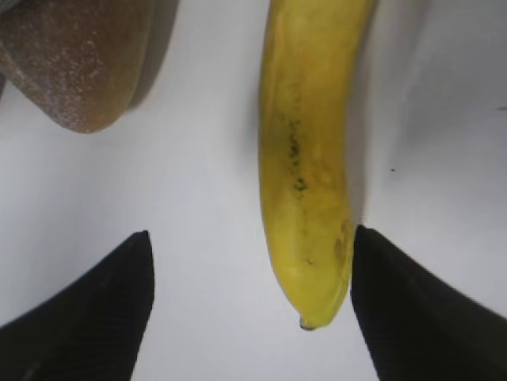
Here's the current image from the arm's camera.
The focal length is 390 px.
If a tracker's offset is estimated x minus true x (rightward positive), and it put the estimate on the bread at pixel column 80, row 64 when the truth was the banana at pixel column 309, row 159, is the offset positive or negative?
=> negative
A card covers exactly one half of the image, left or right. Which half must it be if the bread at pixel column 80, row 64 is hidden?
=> left
